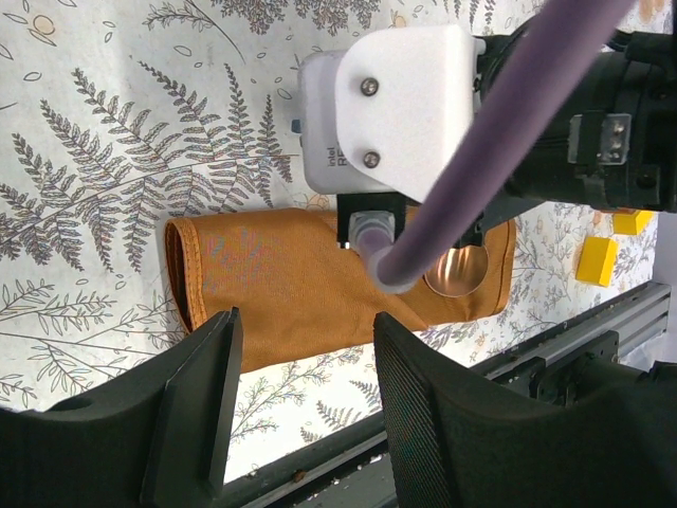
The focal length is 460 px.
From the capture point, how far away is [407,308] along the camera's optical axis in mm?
315

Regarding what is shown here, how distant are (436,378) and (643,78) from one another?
128mm

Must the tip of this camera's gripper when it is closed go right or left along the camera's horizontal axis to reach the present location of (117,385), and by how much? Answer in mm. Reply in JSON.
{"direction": "left", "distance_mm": 30}

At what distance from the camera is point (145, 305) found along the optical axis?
0.218m

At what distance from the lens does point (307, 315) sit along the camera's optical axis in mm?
257

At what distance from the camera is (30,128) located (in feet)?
0.587

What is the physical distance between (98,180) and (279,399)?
0.163 m

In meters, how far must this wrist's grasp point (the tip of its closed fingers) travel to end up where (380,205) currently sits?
0.043

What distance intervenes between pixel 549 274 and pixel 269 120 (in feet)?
1.173

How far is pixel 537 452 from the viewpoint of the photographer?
0.158ft

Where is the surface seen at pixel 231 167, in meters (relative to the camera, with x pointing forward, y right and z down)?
(0.239, -0.057, -0.046)

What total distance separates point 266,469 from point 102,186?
0.194 meters

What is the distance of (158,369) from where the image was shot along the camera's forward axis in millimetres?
91

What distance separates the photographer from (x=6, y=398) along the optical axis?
0.604 ft

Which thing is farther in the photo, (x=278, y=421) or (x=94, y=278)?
(x=278, y=421)

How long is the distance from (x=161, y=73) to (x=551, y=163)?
0.174 m

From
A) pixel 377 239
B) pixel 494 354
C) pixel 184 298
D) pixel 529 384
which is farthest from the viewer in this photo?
pixel 529 384

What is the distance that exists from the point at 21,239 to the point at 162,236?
6.0 centimetres

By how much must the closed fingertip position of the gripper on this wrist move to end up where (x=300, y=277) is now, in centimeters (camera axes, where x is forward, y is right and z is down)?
(10.3, -1.0, -0.7)

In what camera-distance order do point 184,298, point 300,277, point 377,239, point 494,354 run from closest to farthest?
point 377,239 < point 184,298 < point 300,277 < point 494,354

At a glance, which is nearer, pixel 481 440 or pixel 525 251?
pixel 481 440

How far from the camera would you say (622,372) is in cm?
50.6

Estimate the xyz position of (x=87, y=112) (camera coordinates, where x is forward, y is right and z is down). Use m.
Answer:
(0.192, -0.110, -0.062)

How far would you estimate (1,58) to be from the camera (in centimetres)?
17.0

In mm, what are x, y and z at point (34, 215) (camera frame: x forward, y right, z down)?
(184, -129, -16)

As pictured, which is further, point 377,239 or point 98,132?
point 98,132

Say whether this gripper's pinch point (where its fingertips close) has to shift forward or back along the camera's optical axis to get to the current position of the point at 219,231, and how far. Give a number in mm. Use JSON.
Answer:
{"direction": "forward", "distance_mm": 71}
